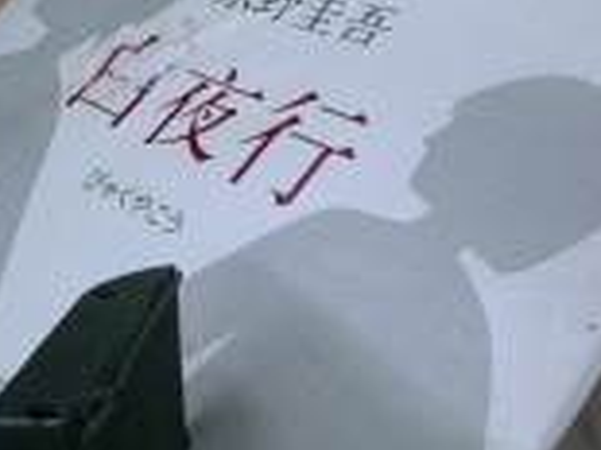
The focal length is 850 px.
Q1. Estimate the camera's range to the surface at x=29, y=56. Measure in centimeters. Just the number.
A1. 16.8

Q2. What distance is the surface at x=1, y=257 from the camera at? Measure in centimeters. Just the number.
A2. 12.7

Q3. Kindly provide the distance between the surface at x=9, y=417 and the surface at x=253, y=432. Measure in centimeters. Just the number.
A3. 3.2

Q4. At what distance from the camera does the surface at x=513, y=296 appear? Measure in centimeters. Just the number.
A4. 8.8

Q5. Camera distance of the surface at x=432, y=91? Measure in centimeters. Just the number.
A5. 10.9

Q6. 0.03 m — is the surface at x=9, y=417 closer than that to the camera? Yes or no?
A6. no

